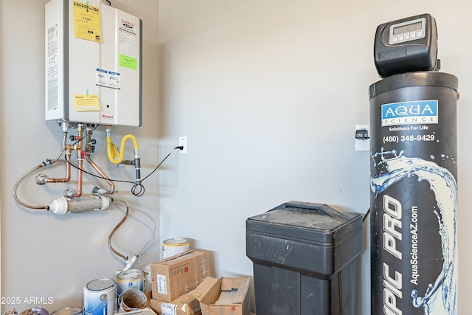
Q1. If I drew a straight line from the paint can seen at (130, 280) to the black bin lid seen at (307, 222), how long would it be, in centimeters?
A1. 100 centimeters

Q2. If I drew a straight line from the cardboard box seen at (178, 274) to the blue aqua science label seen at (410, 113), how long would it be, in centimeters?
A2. 122 centimeters

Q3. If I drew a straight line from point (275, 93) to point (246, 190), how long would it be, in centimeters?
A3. 52 centimeters

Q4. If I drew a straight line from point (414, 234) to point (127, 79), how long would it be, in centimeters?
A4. 145 centimeters

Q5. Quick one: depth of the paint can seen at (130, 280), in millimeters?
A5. 1745 millimeters

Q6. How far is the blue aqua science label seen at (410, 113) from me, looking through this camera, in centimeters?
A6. 105 centimeters

